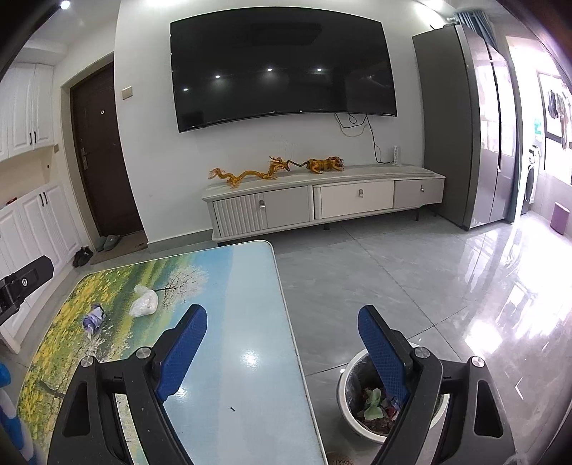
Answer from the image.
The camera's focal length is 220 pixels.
**Question:** Depth of pixel (x=313, y=153) from the viewer?
1. 4.7 ft
2. 7.3 ft
**Answer:** 1

**Question:** Which object lies further away from the lens, pixel (x=143, y=155) or pixel (x=381, y=134)?
1. pixel (x=143, y=155)
2. pixel (x=381, y=134)
**Answer:** 2

**Question:** How far from pixel (x=381, y=134) is pixel (x=143, y=155)?
1. 5.8 ft
2. 2.7 ft
3. 0.6 ft
4. 1.2 ft
**Answer:** 1

